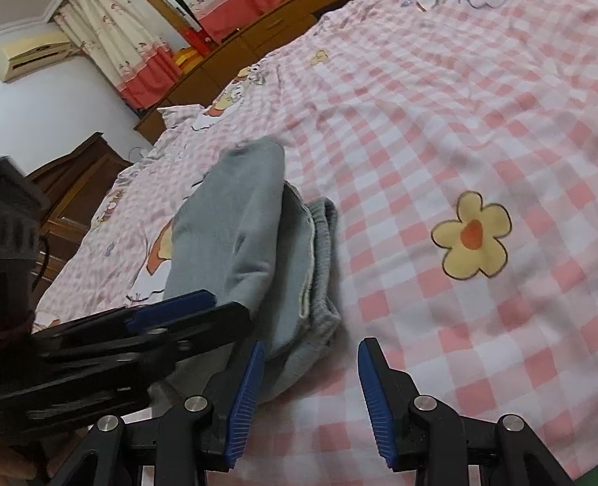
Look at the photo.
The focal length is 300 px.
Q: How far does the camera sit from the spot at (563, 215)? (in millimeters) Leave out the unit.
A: 119
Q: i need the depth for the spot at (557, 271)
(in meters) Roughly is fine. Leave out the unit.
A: 0.11
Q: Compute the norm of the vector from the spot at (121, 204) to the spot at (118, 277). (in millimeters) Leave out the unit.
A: 446
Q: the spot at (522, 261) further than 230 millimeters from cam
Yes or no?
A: no
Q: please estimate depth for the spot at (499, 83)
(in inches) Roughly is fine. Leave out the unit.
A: 8
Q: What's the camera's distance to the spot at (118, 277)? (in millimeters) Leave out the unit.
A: 576
